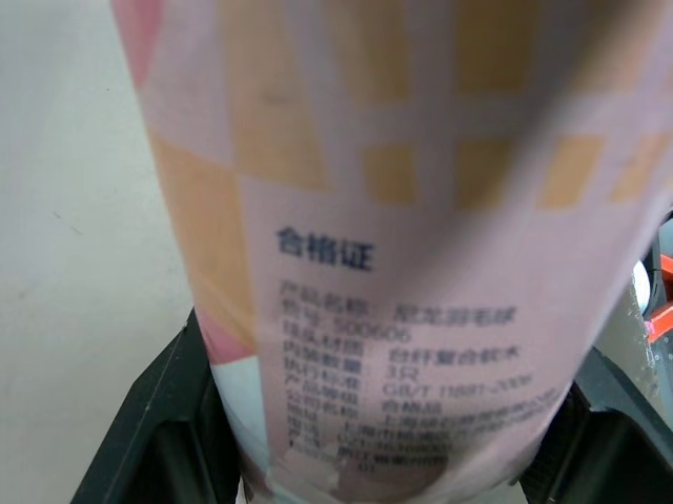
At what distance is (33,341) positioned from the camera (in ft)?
0.367

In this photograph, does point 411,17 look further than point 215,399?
No

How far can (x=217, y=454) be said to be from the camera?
0.064 meters

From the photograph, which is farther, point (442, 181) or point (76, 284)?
point (76, 284)

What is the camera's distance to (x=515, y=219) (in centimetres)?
4.2

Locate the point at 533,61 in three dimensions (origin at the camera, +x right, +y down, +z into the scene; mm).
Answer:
(17, -17, 36)

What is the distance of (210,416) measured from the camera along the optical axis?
0.062 meters

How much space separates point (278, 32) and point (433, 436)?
51 mm

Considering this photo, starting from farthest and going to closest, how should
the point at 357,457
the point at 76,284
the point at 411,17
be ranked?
1. the point at 76,284
2. the point at 357,457
3. the point at 411,17

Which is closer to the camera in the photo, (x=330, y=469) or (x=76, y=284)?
(x=330, y=469)

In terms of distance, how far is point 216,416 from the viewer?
6.3cm

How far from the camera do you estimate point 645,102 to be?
0.132ft

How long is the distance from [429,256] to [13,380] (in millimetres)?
121

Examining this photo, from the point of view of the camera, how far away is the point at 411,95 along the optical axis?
3.7 centimetres

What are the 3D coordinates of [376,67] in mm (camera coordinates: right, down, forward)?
(3, -16, 36)

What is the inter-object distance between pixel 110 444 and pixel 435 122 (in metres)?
0.060

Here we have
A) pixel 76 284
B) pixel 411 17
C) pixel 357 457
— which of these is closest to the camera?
pixel 411 17

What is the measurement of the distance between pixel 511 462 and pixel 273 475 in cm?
3.6

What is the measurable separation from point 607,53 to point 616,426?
0.168ft

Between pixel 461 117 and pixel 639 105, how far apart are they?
0.75 inches

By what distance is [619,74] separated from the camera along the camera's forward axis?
0.126 ft

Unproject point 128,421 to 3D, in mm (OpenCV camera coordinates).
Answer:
(-30, 25, 59)

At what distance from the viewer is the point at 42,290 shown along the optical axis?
0.116m
